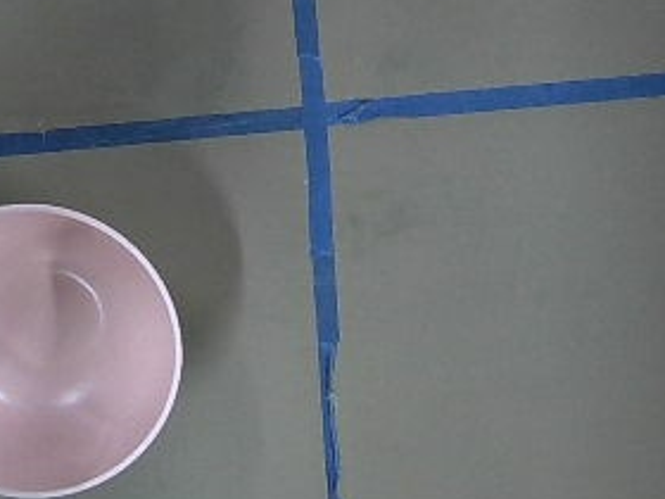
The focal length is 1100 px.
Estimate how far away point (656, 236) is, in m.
0.487
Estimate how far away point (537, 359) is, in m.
0.495
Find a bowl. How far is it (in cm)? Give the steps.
Position in the image: (58, 317)
Edge pixels: (19, 204), (80, 490)
Size in pixels = √((80 − 19)² + (490 − 204)²) = 292 px
Real size ≈ 11.9 cm
Distance from the camera = focal length × real size / size in pixels = 1100 × 11.9 / 292 = 44.8 cm
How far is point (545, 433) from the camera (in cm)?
50.0
